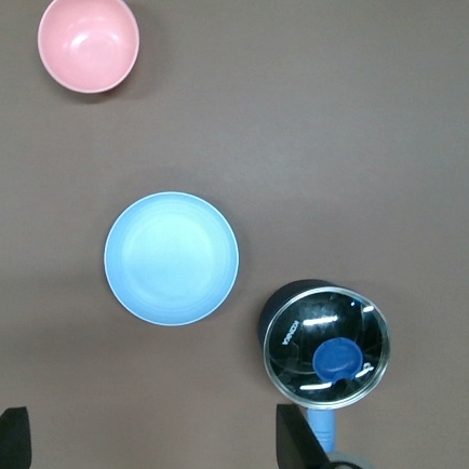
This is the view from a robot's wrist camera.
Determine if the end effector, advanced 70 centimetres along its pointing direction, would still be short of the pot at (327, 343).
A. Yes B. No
B
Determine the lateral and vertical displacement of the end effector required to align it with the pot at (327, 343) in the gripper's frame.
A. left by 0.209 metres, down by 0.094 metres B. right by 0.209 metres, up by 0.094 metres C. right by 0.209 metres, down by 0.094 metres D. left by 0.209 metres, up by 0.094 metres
C
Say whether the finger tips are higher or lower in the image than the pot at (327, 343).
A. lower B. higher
A
